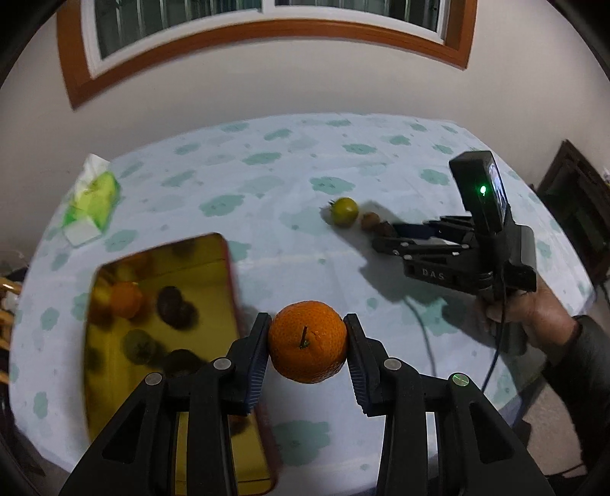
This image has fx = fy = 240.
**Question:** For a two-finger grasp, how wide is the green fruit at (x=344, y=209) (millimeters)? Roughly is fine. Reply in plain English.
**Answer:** Best guess: 33mm.

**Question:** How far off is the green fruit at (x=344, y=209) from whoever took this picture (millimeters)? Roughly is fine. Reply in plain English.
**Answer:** It's 272mm away.

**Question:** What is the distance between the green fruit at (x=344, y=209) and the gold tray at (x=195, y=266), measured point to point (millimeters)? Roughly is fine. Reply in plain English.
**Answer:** 187mm or so.

